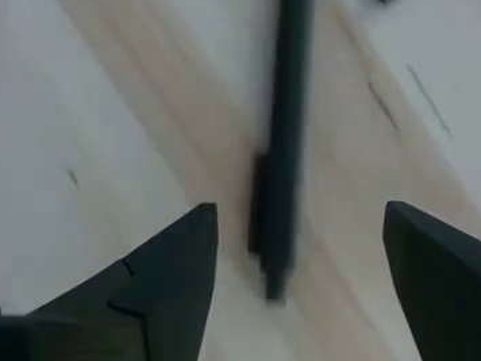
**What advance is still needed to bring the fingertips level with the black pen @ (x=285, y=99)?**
1 inch forward.

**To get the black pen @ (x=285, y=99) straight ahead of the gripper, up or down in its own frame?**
Move up.

